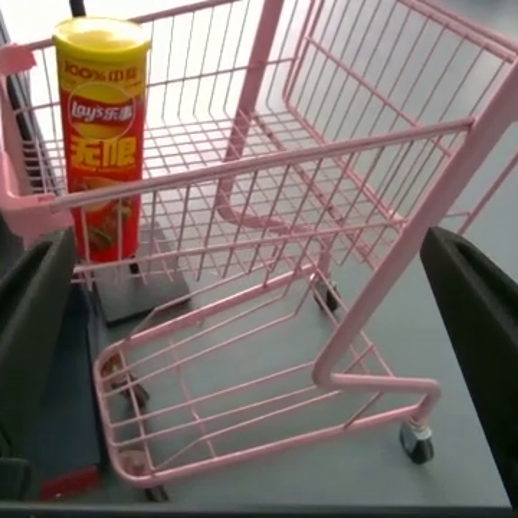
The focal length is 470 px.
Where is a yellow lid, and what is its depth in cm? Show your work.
Pixel: (98, 38)
Opposite edges: (53, 39), (150, 39)
Size in pixels = 150 − 53 = 97 px
Real size ≈ 6.6 cm
Depth = focal length × real size / size in pixels = 470 × 6.6 / 97 = 32.0 cm
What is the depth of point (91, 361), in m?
0.95
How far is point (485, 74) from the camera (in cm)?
216.3
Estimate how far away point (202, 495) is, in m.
0.90
